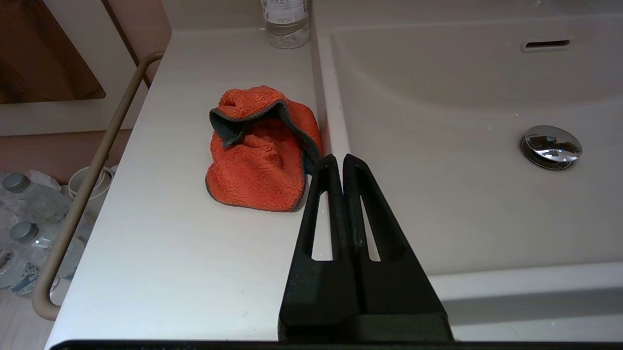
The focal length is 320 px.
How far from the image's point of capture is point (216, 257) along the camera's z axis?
26.6cm

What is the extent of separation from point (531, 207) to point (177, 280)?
0.380m

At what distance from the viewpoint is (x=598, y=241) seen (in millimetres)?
331

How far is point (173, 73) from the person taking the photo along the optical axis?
43.0 centimetres

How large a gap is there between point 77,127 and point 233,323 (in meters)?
0.652

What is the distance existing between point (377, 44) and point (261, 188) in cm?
25.3

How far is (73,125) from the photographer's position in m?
0.663

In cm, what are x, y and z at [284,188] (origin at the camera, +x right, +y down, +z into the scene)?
(-2.2, 0.7, 27.8)

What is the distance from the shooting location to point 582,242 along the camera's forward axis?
1.084ft

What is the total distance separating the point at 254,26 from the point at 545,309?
1.668ft

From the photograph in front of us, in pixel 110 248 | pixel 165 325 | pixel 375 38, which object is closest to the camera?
pixel 165 325

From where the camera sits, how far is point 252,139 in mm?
291

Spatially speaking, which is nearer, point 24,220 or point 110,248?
point 110,248

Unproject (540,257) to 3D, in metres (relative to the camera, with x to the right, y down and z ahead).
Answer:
(0.236, 0.078, 0.319)

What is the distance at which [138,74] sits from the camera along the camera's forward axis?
462 mm

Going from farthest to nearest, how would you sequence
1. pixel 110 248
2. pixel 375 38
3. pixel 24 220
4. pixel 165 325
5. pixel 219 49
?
pixel 24 220, pixel 219 49, pixel 375 38, pixel 110 248, pixel 165 325

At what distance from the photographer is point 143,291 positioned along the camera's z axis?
0.249 metres

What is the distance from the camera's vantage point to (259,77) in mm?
427

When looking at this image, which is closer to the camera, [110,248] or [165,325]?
[165,325]

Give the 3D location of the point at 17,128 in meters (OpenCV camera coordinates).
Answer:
(-0.616, -0.111, 0.665)

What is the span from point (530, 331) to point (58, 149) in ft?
3.032

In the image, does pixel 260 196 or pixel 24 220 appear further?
pixel 24 220

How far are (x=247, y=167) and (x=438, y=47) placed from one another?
0.987 ft
